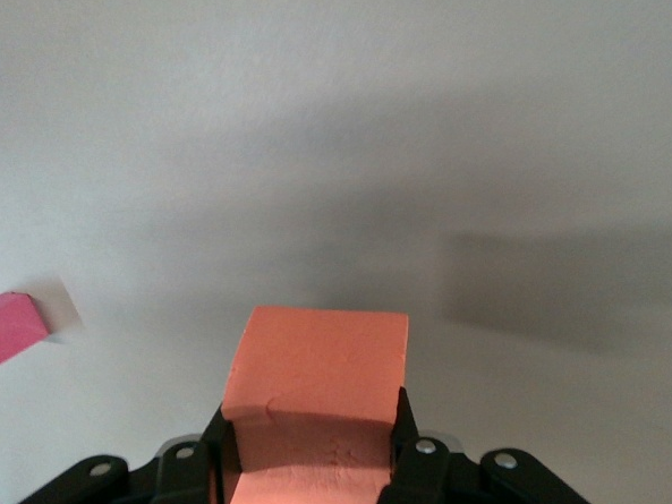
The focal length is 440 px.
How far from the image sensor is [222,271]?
1.116 feet

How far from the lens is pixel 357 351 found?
5.76 inches

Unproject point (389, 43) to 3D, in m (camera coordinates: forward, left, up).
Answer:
(0.225, -0.028, 0.108)

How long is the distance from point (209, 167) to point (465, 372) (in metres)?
0.223

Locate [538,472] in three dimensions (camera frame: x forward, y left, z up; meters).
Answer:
(0.102, -0.048, -0.052)

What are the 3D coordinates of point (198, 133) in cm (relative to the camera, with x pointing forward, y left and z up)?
(29.5, 9.2, 8.0)

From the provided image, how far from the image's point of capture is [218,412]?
0.141 metres

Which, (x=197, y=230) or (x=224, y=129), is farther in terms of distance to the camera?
(x=197, y=230)

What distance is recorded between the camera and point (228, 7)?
249 millimetres

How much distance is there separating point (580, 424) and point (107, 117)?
1.271ft

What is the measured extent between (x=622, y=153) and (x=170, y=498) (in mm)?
222

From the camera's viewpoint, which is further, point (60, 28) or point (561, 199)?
point (60, 28)

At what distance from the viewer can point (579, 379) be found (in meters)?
0.257

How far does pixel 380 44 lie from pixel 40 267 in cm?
41.5

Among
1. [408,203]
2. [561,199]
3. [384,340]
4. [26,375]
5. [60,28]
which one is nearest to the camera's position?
[384,340]

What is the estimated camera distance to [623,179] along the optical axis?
20.4cm

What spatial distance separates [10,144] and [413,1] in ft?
1.217

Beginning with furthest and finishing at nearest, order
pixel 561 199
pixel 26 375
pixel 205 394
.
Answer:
pixel 26 375, pixel 205 394, pixel 561 199

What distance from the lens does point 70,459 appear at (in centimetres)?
63.7

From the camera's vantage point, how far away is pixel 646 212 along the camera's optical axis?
0.672 ft

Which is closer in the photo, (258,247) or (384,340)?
(384,340)

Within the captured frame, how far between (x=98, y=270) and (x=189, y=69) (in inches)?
8.92

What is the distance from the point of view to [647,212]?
8.06 inches
